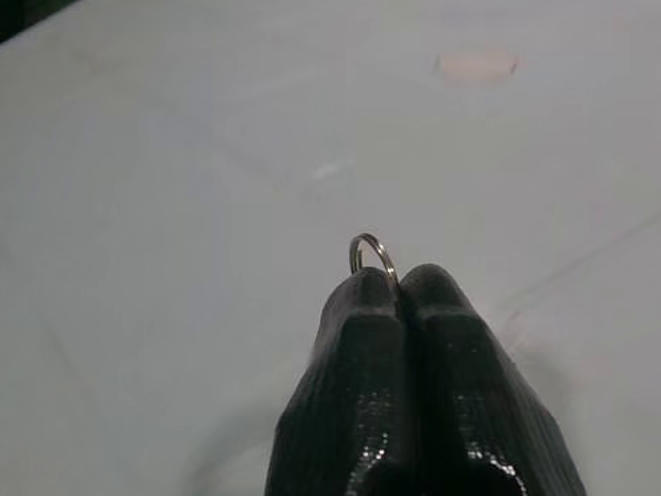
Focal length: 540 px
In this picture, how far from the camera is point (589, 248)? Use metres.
Estimated at 0.182 metres.

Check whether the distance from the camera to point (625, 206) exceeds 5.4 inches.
yes

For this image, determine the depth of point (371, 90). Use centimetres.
Around 31.0 centimetres.

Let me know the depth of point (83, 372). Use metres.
0.165 metres.

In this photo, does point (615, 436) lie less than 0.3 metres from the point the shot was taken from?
yes

